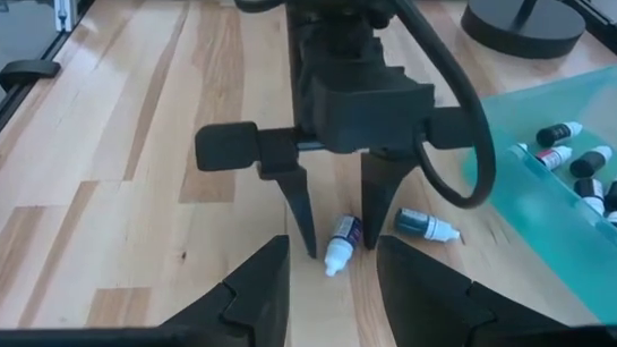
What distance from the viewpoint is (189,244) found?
27.5 centimetres

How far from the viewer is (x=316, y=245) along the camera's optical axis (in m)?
0.280

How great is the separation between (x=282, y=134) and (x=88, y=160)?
0.650 feet

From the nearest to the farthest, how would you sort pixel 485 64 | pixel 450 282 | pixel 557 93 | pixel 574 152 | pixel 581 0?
1. pixel 450 282
2. pixel 557 93
3. pixel 574 152
4. pixel 485 64
5. pixel 581 0

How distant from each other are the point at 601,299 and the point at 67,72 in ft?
1.791

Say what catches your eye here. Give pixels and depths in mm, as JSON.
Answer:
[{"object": "purple dropper", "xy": [342, 243], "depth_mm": 270}]

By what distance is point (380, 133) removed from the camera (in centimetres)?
20.1

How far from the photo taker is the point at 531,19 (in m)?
0.505

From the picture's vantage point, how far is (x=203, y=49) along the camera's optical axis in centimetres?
46.7

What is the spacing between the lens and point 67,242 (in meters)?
0.270

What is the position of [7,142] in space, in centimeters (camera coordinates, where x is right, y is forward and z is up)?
(-28.6, 33.9, 3.0)

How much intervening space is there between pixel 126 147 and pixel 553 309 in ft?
1.223

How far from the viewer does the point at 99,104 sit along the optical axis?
15.10 inches

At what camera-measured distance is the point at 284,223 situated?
0.961 feet

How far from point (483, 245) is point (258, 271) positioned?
0.849 feet

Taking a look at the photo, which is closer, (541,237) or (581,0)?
(541,237)

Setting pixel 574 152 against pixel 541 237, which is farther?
pixel 574 152

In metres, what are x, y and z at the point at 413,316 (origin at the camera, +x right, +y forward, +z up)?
(0.023, 0.079, -0.031)
